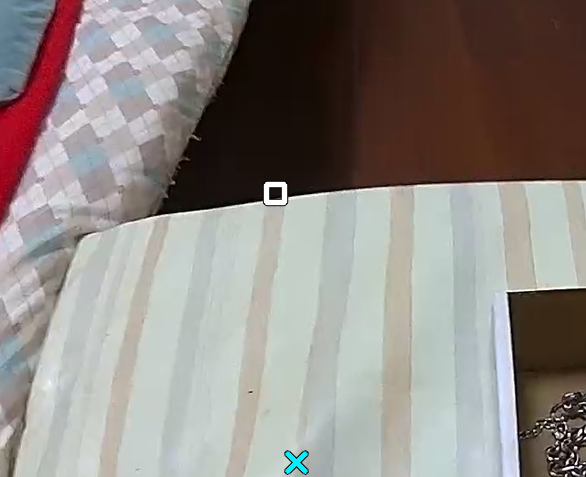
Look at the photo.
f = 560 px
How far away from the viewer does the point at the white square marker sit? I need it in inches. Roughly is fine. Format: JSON {"value_in": 40}
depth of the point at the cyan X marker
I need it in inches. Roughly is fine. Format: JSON {"value_in": 10}
